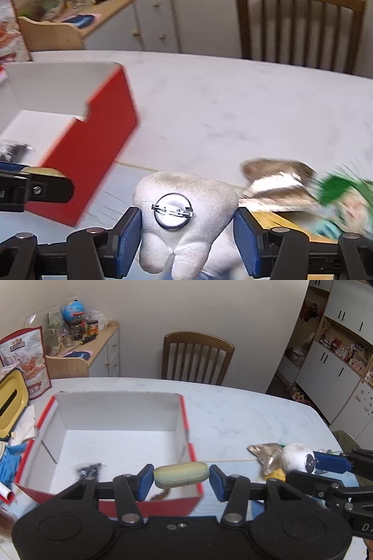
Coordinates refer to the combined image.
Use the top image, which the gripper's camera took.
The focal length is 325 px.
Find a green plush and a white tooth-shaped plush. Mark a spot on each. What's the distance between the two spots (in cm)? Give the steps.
Green plush: pixel (355, 202), depth ≈ 30.9 cm
White tooth-shaped plush: pixel (184, 217), depth ≈ 12.9 cm
Difference in the image plane ≈ 18.5 cm
Depth difference = 30.9 - 12.9 = 18.0 cm
Distance = sqrt(difference in the image plane^2 + depth difference^2) = sqrt(18.5^2 + 18.0^2) = 25.8 cm
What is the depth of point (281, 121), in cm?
47.7
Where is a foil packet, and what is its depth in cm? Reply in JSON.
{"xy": [279, 180], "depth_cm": 34.2}
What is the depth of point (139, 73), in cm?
63.5
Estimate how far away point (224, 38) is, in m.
1.303
